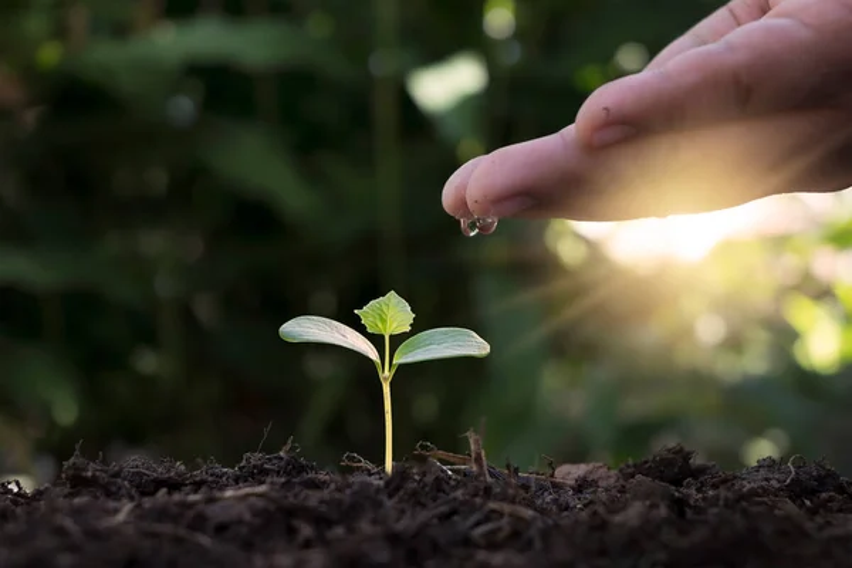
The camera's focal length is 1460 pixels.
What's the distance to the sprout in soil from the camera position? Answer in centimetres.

34 centimeters

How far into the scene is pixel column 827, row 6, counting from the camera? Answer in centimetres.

29 centimeters

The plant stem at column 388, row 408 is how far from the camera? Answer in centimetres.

33 centimeters

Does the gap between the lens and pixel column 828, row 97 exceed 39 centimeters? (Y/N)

N

